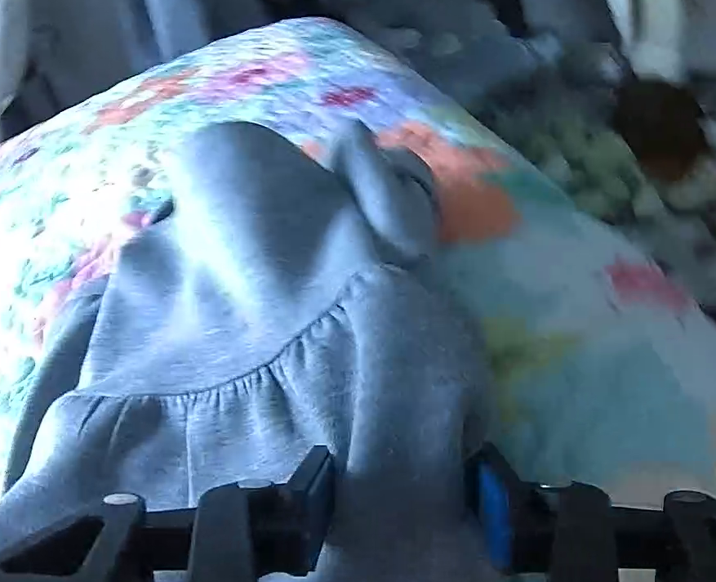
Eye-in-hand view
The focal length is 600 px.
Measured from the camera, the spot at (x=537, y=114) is 1450 mm away.
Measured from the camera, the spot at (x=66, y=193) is 578 mm away.
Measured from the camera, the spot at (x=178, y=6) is 1078 mm away.
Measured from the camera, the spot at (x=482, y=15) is 1426 mm away.
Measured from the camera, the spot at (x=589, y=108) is 1460 mm away.
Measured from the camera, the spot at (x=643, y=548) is 79 mm away.
